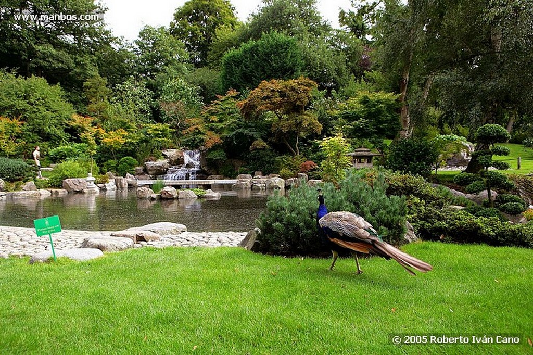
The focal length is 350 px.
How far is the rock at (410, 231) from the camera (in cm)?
491.0
